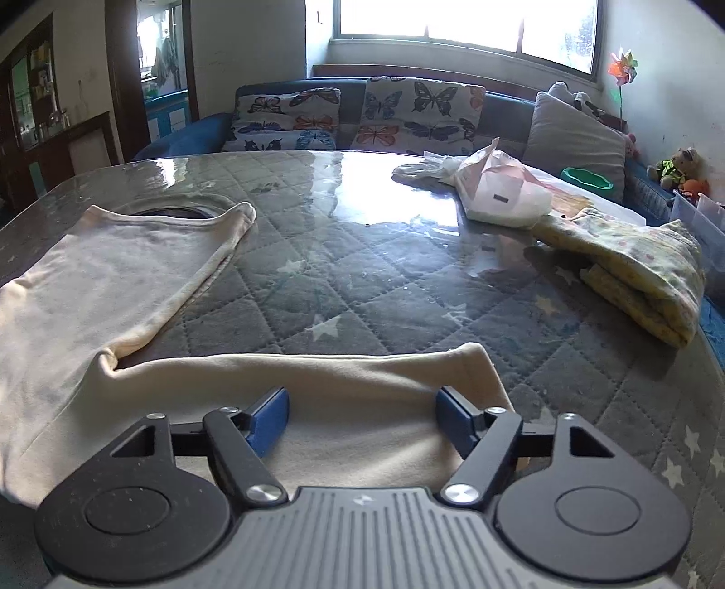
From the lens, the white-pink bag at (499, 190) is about 286 mm away.
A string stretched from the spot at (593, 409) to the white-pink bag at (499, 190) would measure 215 mm.
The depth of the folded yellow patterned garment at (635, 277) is 204 mm.
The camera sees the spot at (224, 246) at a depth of 265 mm.
